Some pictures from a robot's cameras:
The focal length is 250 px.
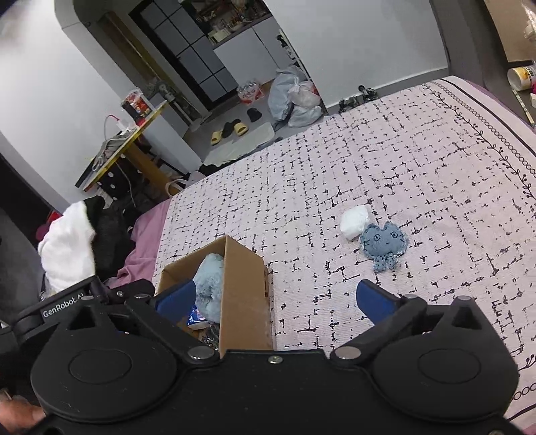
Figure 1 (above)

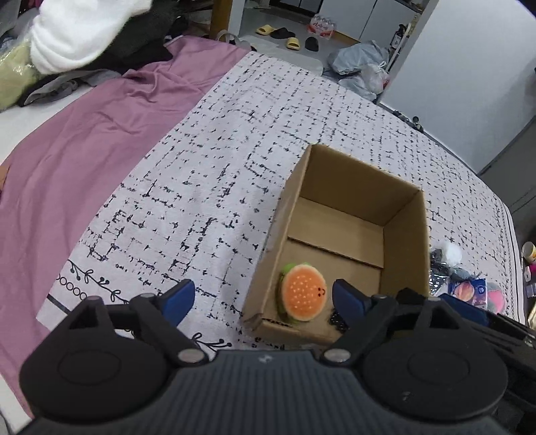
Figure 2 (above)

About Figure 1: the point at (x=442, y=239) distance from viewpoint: 264 millimeters
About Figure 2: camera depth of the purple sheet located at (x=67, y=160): 291 millimeters
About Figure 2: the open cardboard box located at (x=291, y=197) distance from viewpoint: 230 millimeters
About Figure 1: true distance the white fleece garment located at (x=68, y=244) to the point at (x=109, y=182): 840 millimeters
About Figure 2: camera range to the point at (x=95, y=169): 300 millimeters
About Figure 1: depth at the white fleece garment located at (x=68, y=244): 618 millimeters
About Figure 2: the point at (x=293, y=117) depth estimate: 431 millimeters
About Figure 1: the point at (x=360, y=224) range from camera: 317 millimeters
